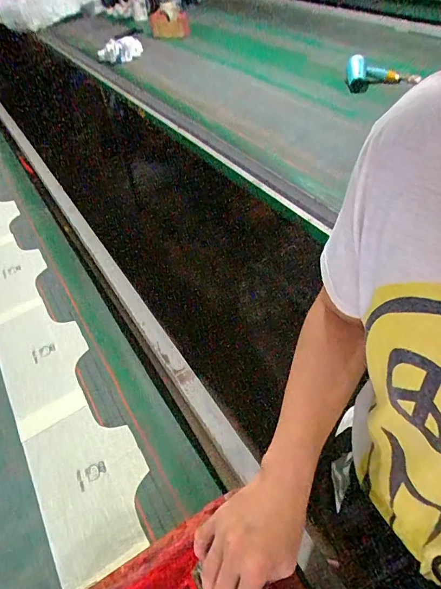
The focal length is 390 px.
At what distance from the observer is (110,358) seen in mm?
723

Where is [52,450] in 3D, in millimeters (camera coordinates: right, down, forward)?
(-262, 242, 605)

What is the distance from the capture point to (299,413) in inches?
17.81

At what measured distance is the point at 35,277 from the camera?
903 mm

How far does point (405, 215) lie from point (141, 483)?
1.632 ft

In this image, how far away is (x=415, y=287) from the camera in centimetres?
27.0

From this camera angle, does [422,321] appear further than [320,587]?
No

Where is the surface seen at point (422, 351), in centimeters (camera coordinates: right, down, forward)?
(14.7, 4.1, 28.4)

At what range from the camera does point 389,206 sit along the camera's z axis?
28.6cm

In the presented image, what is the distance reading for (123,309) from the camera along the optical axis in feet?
2.64

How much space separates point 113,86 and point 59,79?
28.9 centimetres

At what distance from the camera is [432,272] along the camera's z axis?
0.25m

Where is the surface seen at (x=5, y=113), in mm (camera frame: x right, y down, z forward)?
(-849, -711, 1536)

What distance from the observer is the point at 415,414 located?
12.76 inches

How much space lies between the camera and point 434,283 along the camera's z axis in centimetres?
25.4

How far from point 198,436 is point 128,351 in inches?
8.78

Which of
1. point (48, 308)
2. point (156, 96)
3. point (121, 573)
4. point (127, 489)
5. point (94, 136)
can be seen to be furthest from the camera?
point (94, 136)

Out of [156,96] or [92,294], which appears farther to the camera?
[156,96]

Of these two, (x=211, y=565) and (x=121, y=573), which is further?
(x=121, y=573)

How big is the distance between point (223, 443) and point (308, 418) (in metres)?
0.18

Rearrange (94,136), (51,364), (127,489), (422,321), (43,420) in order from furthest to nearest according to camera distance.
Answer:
(94,136) > (51,364) > (43,420) > (127,489) > (422,321)

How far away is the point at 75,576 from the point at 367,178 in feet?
1.85

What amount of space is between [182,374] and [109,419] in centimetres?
13.8
